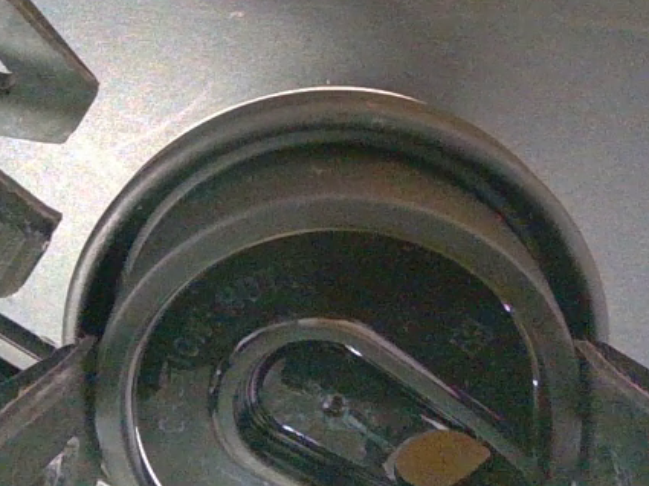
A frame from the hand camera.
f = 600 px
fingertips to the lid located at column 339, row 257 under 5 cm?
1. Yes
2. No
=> 1. Yes
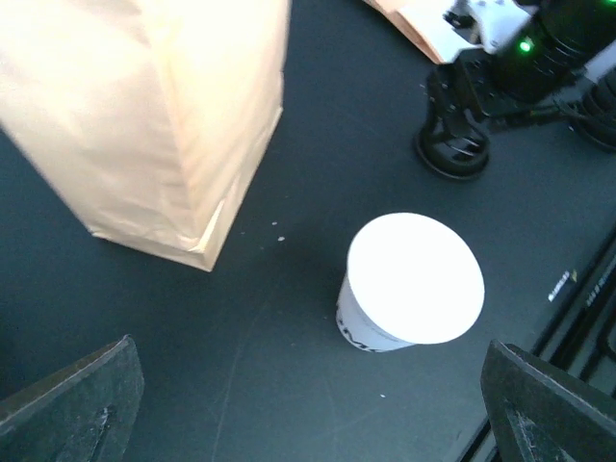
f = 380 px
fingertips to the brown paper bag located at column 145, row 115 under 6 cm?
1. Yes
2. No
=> 2. No
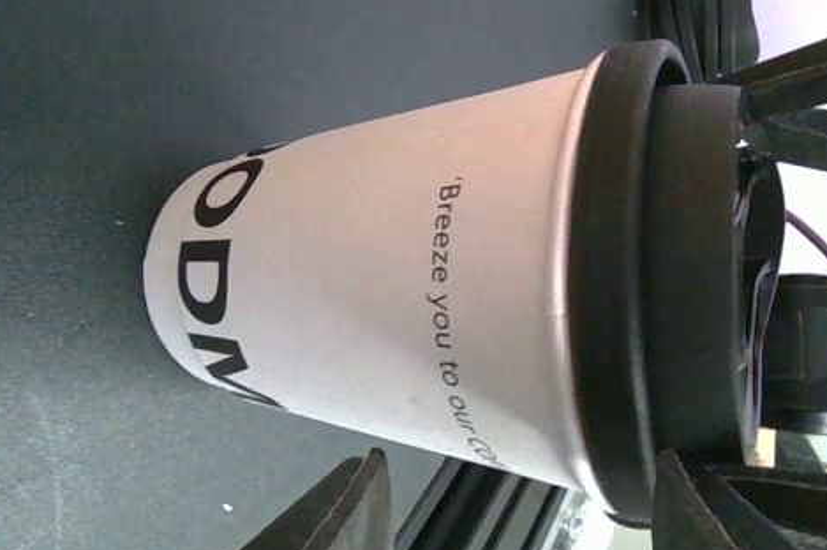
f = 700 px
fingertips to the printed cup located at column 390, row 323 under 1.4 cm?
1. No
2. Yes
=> 1. No
